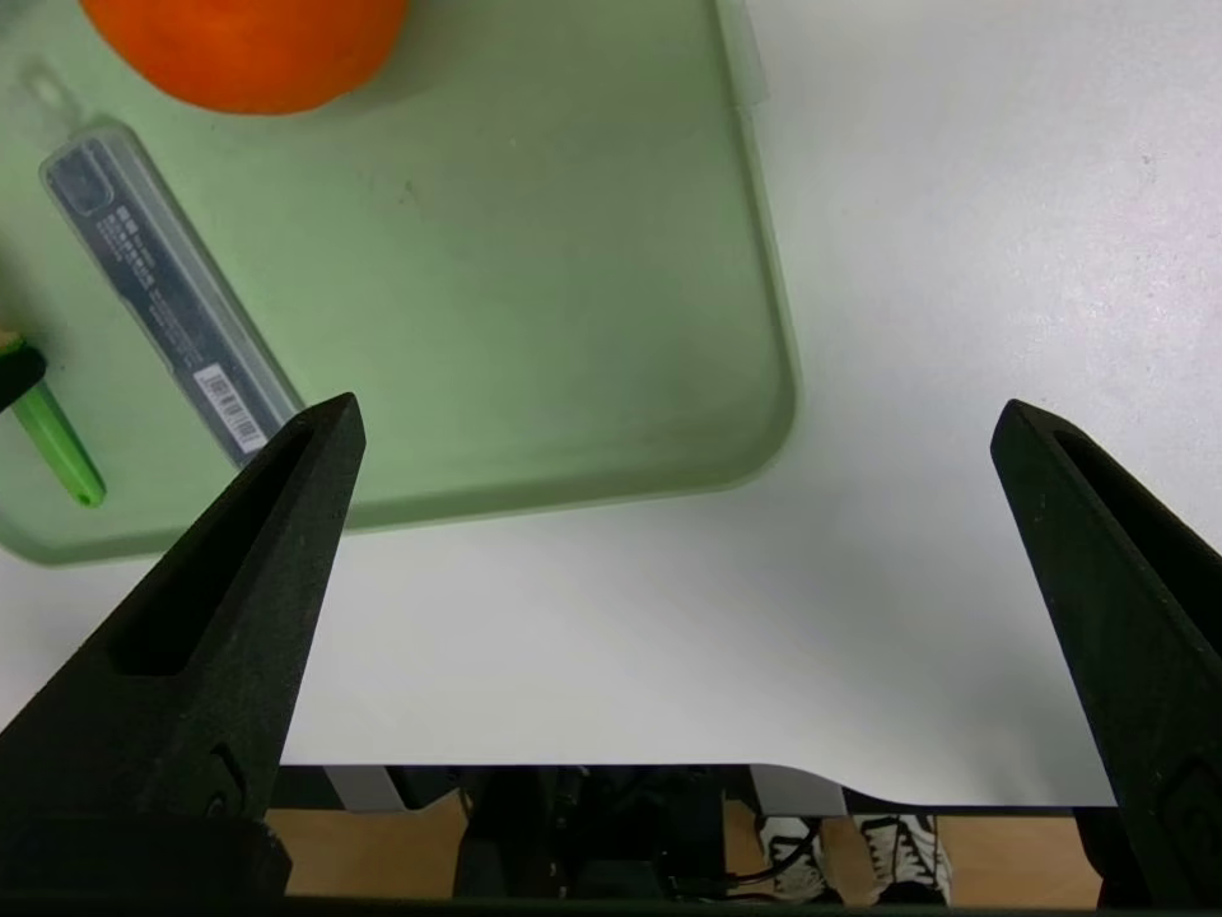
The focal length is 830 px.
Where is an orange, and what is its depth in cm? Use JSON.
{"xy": [248, 46], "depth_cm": 18.3}
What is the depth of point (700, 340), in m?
0.260
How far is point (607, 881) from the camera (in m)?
0.527
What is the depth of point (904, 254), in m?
0.234
